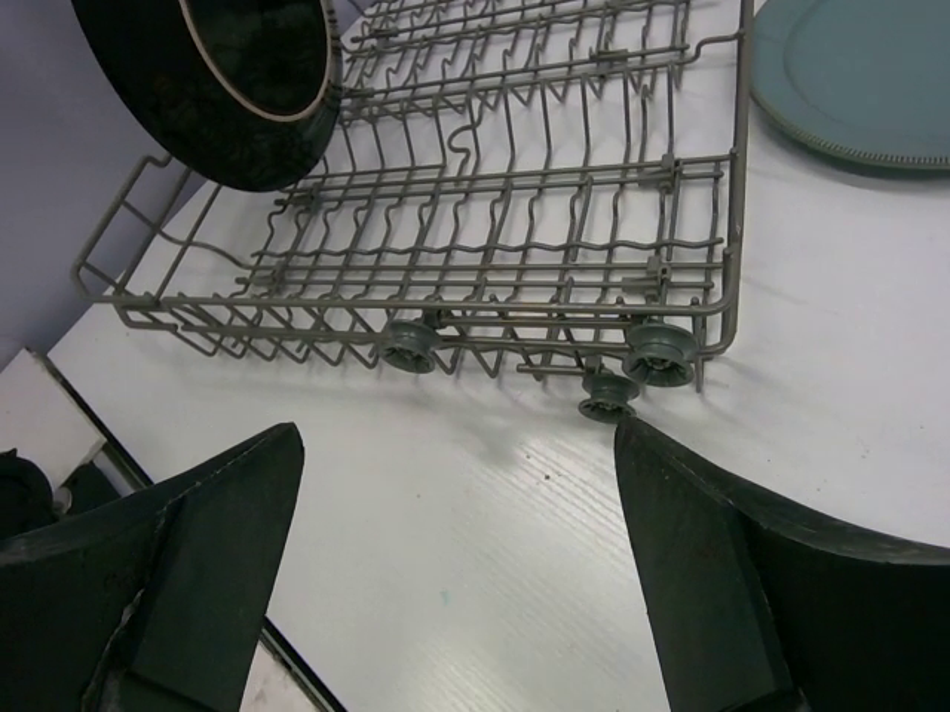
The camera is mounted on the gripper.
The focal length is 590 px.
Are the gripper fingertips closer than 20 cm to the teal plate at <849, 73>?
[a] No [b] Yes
[a] No
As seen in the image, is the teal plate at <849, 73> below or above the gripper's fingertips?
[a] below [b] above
[b] above
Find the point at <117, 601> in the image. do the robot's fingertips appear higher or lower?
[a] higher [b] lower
[a] higher
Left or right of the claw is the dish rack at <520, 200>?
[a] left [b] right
[b] right
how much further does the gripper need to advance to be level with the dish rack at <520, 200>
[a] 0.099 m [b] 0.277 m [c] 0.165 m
[b] 0.277 m
